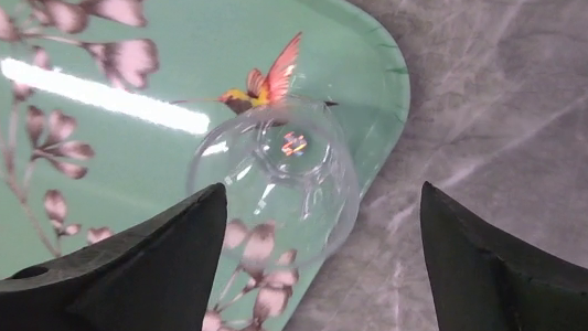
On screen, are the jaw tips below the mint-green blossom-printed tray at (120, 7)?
Yes.

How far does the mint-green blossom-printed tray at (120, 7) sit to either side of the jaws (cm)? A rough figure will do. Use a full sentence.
The left/right gap between the gripper fingers and the mint-green blossom-printed tray measures 10 cm to the left.

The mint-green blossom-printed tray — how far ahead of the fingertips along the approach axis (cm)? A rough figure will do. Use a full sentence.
In the pointing direction, the distance still to close between the jaws and the mint-green blossom-printed tray is 10 cm.

